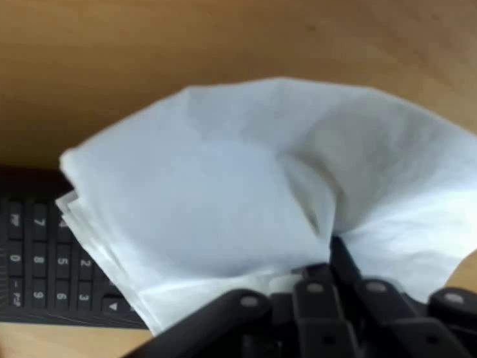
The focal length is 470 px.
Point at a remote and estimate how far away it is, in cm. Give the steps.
Pixel: (13, 273)
Edge pixels: (28, 322), (35, 169)
Size in the image = √((35 − 28)² + (322 − 169)²) = 153 px
Physical size ≈ 5.5 cm
Depth = focal length × physical size ÷ size in the image = 470 × 5.5 ÷ 153 = 16.9 cm
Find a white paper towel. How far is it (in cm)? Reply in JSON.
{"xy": [254, 168], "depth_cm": 15.5}
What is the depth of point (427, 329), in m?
0.10
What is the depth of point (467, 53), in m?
0.18
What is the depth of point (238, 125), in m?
0.15
